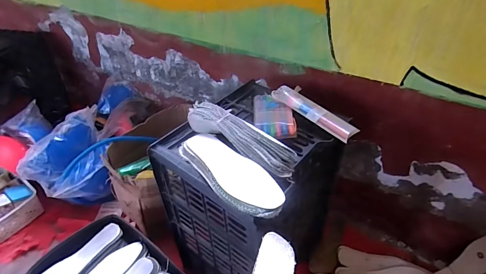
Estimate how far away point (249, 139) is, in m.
0.533
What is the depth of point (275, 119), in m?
0.646
